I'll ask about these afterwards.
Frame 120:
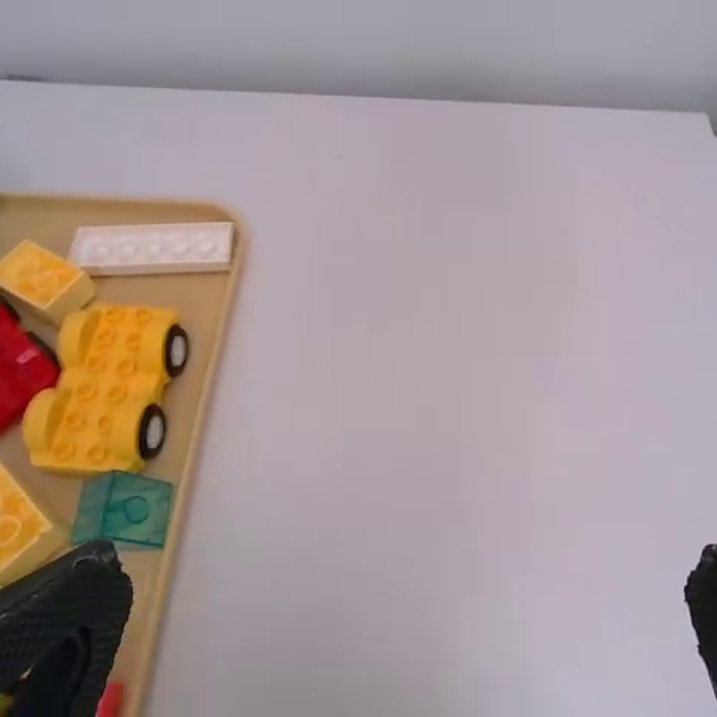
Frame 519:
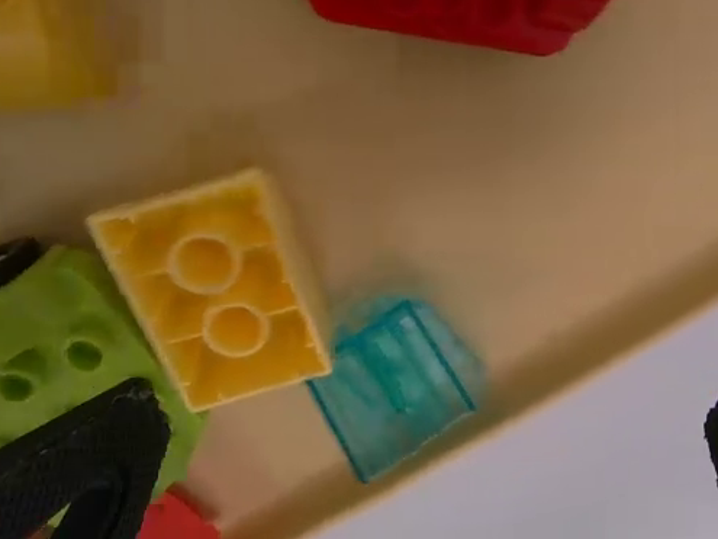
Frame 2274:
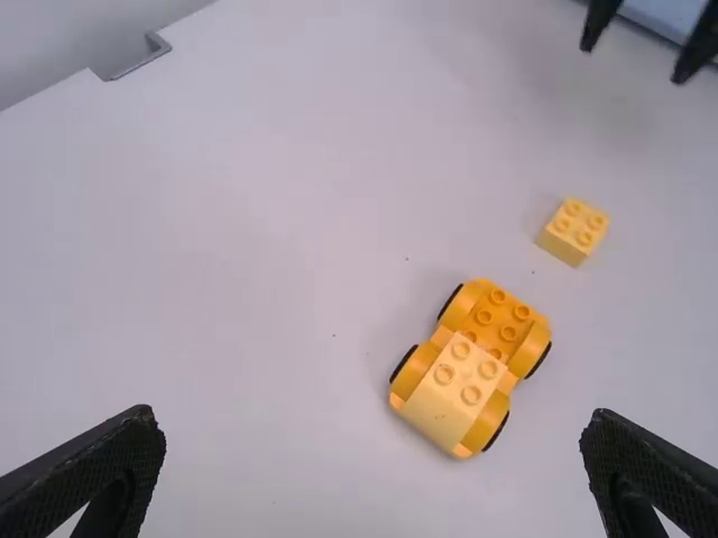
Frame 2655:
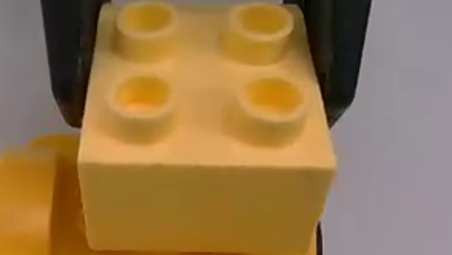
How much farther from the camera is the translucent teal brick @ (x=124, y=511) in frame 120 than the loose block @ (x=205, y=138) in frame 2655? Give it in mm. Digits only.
194
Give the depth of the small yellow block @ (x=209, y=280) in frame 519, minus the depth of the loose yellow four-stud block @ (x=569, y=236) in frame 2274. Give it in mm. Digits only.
-170
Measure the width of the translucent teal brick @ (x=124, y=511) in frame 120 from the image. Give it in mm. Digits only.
42
